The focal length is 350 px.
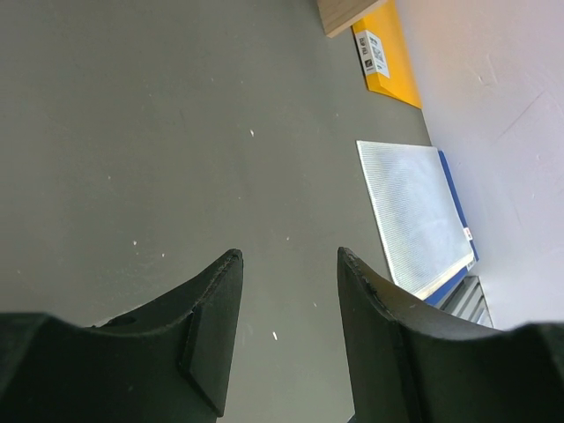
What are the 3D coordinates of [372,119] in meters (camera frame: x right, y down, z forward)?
(0.133, -0.144, 0.533)

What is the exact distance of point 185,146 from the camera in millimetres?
272

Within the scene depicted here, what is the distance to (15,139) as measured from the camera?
0.190 meters

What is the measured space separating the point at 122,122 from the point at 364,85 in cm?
40.5

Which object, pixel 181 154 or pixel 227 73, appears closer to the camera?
pixel 181 154

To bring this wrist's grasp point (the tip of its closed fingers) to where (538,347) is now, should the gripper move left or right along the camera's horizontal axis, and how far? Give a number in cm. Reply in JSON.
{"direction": "right", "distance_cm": 2.3}

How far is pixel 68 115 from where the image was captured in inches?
8.39

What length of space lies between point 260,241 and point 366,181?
223 millimetres

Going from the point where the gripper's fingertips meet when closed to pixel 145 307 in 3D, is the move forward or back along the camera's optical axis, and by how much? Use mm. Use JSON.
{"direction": "back", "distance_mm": 65}

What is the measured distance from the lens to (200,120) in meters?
0.288

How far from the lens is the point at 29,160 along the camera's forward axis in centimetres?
19.3

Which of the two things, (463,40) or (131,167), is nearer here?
(131,167)

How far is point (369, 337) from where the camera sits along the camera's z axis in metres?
0.088

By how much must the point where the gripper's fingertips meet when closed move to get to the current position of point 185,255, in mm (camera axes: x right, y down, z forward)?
(-75, 12, 103)

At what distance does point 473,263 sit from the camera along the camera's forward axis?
2.301 feet

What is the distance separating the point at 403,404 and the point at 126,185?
217mm

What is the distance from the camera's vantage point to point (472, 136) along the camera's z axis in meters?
0.706

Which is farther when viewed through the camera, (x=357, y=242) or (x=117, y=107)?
(x=357, y=242)

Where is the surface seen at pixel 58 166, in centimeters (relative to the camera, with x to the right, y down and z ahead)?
(-13.6, -2.7, 20.3)

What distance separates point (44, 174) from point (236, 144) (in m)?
0.154

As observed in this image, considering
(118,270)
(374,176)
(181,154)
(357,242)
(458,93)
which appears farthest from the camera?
(458,93)

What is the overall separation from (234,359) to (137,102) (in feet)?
0.675

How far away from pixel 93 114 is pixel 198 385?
207 mm

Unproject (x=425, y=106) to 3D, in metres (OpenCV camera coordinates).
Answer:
(0.304, -0.232, 0.750)

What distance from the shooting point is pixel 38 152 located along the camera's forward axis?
0.197 metres

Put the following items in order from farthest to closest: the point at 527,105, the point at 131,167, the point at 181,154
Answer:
the point at 527,105 → the point at 181,154 → the point at 131,167

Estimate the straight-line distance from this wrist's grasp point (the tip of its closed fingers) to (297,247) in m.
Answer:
0.195
